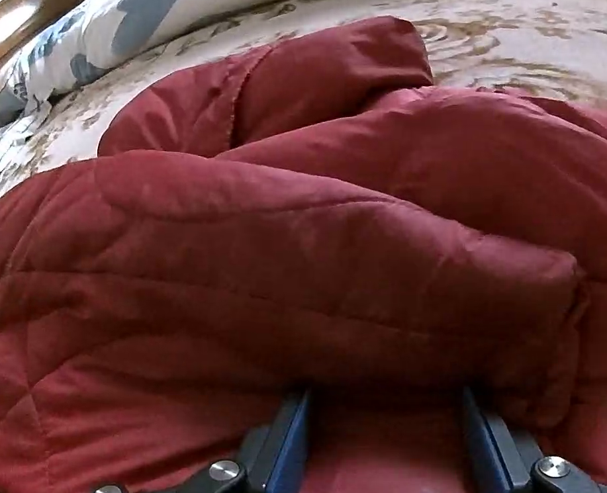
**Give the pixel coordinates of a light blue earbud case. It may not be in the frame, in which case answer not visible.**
not visible

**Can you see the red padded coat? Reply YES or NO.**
YES

